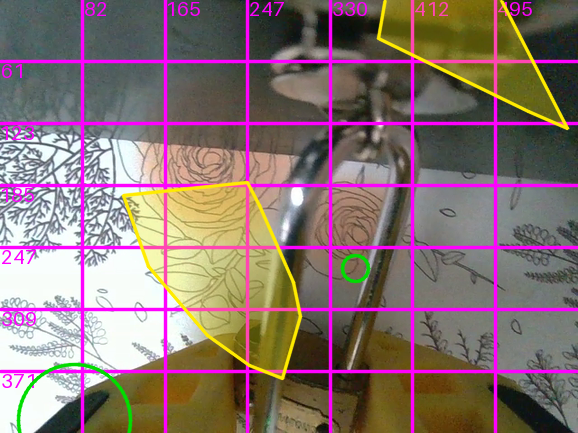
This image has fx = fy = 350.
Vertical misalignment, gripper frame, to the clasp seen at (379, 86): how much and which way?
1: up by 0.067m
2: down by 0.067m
1
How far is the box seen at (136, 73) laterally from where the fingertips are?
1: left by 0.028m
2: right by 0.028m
1
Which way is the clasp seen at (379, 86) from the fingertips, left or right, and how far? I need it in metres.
Right by 0.012m.
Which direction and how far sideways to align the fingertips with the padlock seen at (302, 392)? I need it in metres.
Right by 0.001m.
